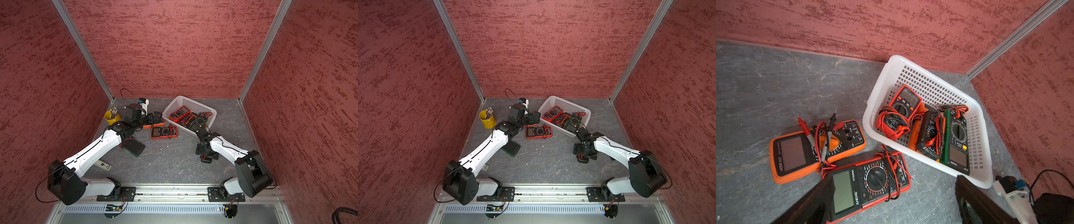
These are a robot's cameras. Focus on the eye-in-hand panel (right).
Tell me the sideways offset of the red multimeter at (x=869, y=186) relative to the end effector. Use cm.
Looks like 5.2 cm to the left.
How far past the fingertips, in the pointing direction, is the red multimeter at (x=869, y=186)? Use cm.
About 10.9 cm along the axis.
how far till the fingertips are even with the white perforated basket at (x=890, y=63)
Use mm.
Roughly 310 mm ahead of the tips.
